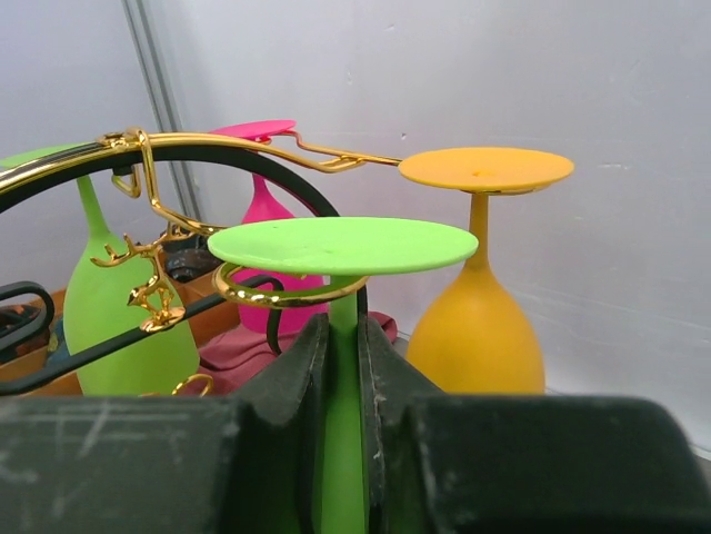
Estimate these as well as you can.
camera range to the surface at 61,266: 69 centimetres
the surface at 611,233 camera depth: 35 centimetres
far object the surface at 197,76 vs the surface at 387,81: the surface at 197,76
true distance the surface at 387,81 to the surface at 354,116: 6 centimetres
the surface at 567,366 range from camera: 42 centimetres
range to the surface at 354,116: 49 centimetres
